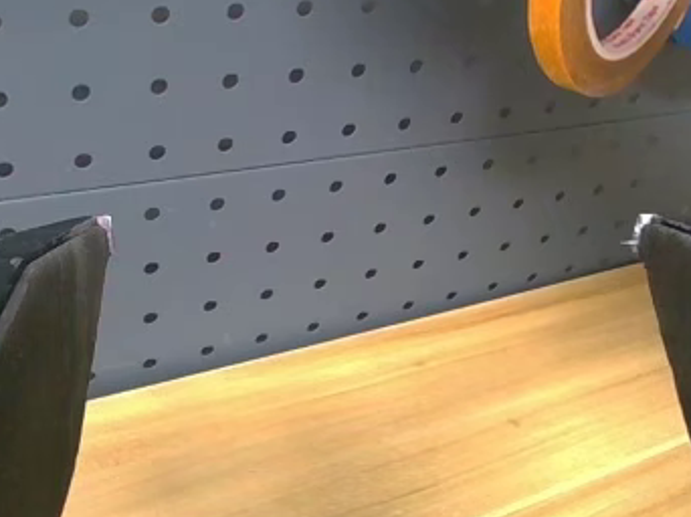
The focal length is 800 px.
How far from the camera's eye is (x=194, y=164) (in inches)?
11.26

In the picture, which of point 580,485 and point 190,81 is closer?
point 190,81

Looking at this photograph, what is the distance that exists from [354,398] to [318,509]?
2.19 inches

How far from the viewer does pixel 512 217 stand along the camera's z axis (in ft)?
1.240

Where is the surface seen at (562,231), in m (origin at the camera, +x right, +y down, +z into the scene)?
(0.107, -0.014, 0.399)

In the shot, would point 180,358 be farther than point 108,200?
Yes

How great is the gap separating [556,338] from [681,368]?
288mm

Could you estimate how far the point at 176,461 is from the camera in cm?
30.3

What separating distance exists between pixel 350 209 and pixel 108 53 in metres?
0.125

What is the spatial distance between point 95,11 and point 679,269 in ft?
0.639

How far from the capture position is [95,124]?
10.12 inches

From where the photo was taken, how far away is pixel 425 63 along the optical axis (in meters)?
0.303

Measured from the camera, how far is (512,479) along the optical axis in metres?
0.318

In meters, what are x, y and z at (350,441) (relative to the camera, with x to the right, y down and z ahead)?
(0.002, 0.071, 0.322)

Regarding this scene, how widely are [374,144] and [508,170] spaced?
74 millimetres

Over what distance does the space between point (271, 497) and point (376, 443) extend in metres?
0.048

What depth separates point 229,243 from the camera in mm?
316

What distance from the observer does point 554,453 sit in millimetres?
329

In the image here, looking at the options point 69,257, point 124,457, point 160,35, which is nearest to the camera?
point 69,257

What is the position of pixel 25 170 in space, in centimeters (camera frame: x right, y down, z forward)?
(-10.5, -2.9, 25.6)

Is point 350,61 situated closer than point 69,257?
No

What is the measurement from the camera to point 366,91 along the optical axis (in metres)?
0.300

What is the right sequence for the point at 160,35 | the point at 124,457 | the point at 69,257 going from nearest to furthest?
the point at 69,257 → the point at 160,35 → the point at 124,457
